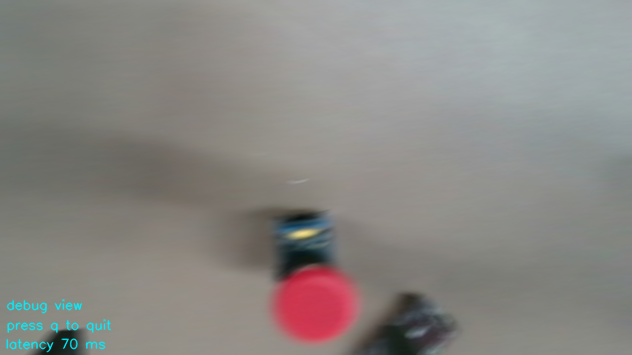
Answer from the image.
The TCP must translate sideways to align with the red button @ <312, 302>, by 3.1 centimeters right.
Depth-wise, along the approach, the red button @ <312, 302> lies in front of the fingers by 6.6 centimeters.
